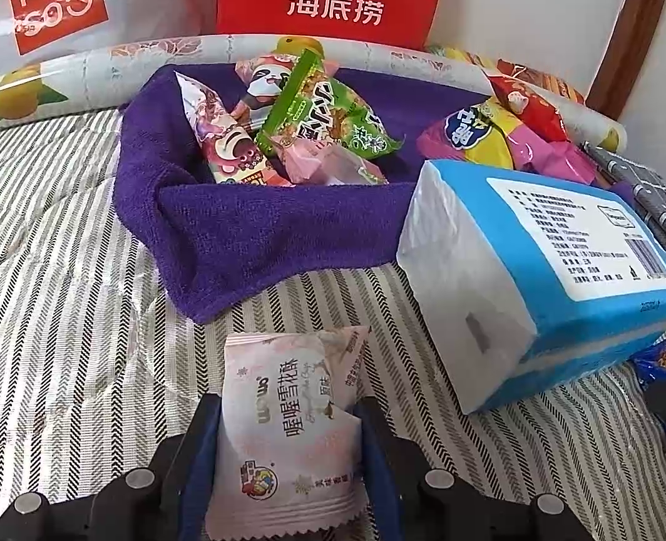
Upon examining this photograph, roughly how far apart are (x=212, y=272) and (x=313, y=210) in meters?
0.047

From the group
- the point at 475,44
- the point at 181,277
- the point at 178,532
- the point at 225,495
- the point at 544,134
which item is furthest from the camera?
the point at 475,44

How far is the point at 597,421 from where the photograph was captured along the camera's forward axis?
0.463 ft

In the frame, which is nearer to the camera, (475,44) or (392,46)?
(392,46)

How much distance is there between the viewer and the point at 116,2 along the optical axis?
0.231 m

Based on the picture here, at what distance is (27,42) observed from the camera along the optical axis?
0.215 meters

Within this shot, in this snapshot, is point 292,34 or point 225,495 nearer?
point 225,495

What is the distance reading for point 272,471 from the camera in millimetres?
92

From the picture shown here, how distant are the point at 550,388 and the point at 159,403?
0.161m

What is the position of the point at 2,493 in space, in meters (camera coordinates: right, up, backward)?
(-0.108, -0.072, -0.075)

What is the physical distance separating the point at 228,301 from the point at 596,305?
13.8 centimetres

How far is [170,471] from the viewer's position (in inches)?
2.86

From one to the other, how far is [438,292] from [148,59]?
0.931 ft

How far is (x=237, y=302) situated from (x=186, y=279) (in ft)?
0.079

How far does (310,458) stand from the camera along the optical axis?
95mm

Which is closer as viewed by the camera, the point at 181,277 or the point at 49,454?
the point at 49,454

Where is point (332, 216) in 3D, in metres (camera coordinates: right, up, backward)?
(0.000, 0.023, -0.160)

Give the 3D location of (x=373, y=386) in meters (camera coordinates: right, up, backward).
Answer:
(0.016, -0.043, -0.139)

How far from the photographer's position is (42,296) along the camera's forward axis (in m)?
0.136

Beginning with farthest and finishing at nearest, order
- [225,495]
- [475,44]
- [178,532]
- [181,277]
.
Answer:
1. [475,44]
2. [181,277]
3. [225,495]
4. [178,532]

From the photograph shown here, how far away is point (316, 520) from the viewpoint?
90mm

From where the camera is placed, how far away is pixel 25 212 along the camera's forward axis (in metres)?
0.174

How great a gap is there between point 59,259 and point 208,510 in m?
0.141
